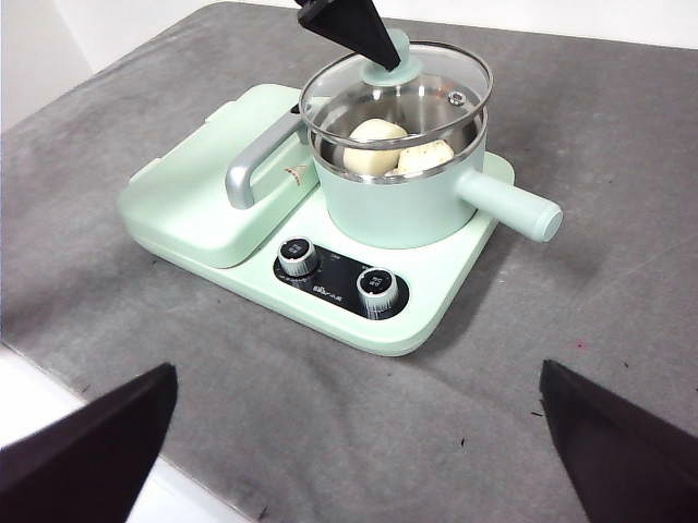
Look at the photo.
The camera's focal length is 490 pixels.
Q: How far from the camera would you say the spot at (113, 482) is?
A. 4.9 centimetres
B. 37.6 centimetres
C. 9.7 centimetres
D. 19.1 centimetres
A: C
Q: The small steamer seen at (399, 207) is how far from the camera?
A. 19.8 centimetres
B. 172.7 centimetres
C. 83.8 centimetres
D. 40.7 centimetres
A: D
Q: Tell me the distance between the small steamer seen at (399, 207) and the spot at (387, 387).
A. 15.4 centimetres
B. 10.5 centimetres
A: A
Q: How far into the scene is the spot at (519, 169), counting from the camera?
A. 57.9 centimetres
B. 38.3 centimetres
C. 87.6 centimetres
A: A
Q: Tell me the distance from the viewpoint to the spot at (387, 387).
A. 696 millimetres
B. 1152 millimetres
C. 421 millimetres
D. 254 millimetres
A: C
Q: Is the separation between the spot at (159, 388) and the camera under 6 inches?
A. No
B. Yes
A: B
